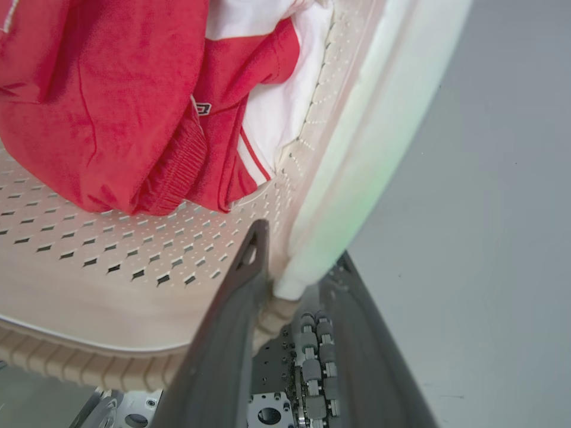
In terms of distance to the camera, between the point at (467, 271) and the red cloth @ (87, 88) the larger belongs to the point at (467, 271).
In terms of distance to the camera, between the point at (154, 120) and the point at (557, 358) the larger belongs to the point at (557, 358).
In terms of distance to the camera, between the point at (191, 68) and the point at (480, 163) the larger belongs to the point at (480, 163).
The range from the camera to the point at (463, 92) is 37cm.
